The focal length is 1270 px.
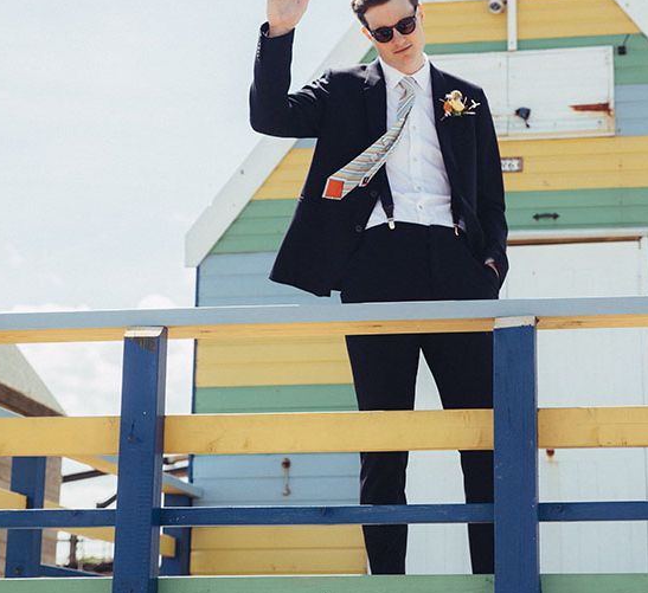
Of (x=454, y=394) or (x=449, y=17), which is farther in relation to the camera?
(x=449, y=17)

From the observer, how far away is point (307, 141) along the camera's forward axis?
7914 millimetres

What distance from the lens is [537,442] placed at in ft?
10.9

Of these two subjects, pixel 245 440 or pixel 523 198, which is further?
pixel 523 198

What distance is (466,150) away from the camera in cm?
392

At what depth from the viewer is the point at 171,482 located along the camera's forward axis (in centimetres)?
690

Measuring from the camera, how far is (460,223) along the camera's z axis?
3.83 meters

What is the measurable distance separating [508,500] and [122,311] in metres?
1.18

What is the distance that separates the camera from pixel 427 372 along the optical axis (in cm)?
742

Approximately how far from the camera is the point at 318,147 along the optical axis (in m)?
3.96

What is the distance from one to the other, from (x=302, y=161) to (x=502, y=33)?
57.9 inches

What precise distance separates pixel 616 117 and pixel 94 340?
15.9 feet

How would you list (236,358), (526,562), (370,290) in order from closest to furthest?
1. (526,562)
2. (370,290)
3. (236,358)

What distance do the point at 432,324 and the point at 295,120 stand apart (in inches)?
31.8

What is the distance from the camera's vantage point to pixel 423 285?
3785mm

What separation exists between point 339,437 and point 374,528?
35cm

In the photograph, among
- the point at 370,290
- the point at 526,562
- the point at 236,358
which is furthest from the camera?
the point at 236,358

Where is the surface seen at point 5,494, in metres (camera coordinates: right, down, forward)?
(-1.47, 0.91, 5.87)

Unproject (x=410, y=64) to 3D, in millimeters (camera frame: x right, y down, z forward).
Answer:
(269, -722, 3945)

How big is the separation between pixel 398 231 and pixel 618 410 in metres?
0.86

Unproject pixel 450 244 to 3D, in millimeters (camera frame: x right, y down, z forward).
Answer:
(382, -157, 3829)

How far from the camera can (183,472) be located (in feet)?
48.4

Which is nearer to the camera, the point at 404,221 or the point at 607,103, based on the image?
the point at 404,221
